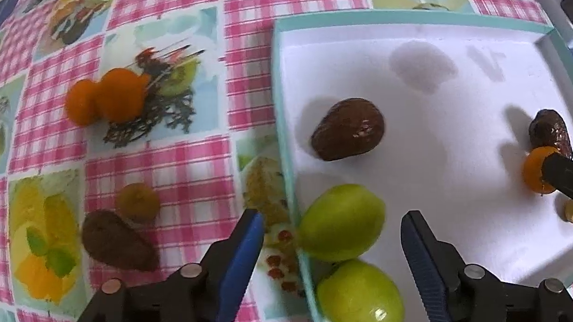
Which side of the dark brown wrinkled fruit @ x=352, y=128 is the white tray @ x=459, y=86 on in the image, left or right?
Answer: right
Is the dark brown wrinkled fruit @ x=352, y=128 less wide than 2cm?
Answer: no
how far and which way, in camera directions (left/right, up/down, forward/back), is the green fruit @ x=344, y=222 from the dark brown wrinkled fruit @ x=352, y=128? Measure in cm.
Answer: 0.6 left, 4.4 down, 2.7 back
